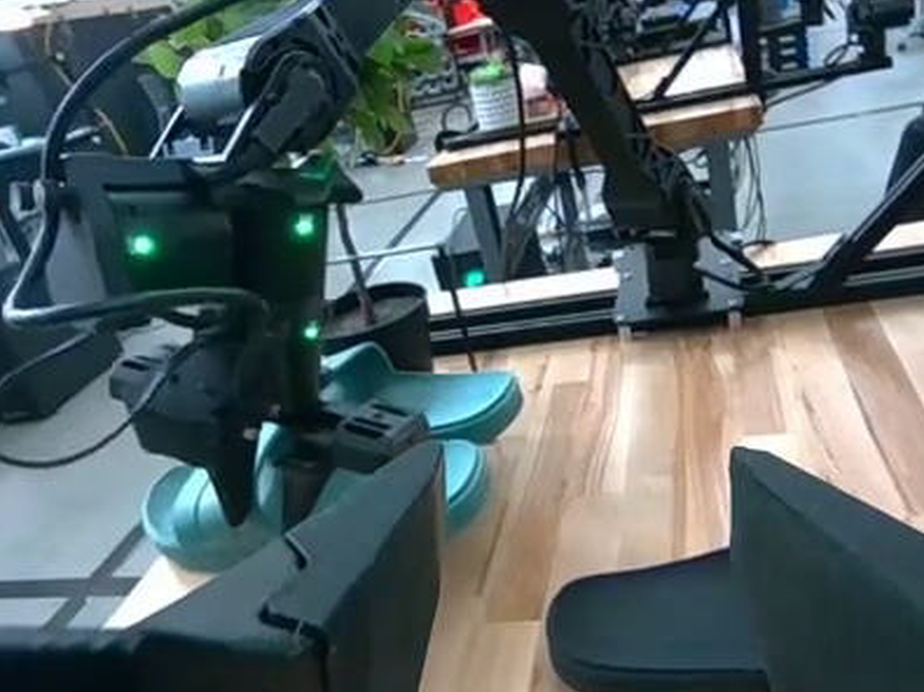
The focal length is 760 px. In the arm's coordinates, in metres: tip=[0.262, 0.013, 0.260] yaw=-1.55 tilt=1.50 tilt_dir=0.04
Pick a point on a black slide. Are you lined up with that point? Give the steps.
Black slide: at (651, 625)
Spot straight below the gripper: below the picture
Gap right in the picture: about -0.001 m
Gap up in the picture: about 0.229 m
Picture right, in the arm's axes = (cos(yaw), sin(yaw)) = (cos(-1.55), sin(-1.55)) = (0.021, -1.000)
Picture up, in the arm's axes = (-sin(yaw), cos(yaw)) = (1.000, 0.021)
Move = gap right * picture right + gap up * picture up = -0.001 * (0.021, -1.000) + 0.229 * (1.000, 0.021) = (0.229, 0.006) m
Goal = tip + move = (0.262, 0.013) + (0.229, 0.006) = (0.491, 0.019) m
Length of the move = sqrt(0.229^2 + 0.006^2) = 0.229 m
Lined up (within 0.02 m)? 0.229 >= 0.02, so no
